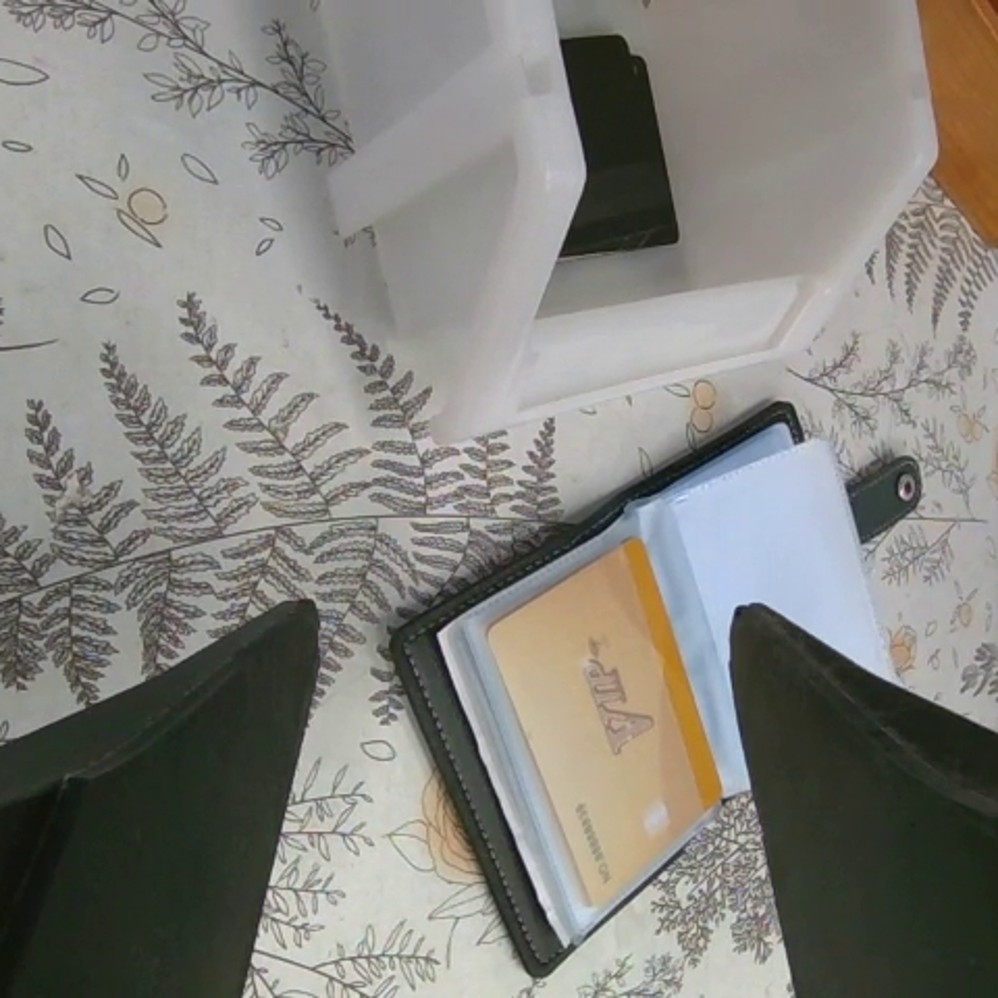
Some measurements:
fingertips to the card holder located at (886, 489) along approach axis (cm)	13.1
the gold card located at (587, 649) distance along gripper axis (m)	0.039
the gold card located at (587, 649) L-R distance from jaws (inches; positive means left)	-0.6
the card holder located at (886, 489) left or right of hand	right
